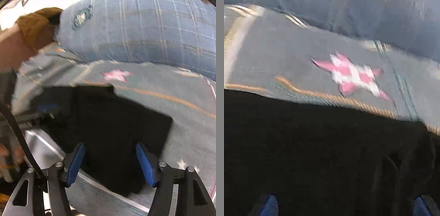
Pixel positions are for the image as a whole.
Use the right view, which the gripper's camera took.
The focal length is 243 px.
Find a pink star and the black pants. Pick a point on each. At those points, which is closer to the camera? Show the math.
Pink star: at (348, 75), depth ≈ 28.9 cm
Black pants: at (270, 158), depth ≈ 15.4 cm
Depths: 15.4 < 28.9
Answer: black pants
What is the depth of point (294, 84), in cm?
23.8
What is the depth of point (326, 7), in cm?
37.7
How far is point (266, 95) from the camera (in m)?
0.21
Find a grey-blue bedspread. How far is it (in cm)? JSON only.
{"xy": [254, 48], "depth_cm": 25.6}
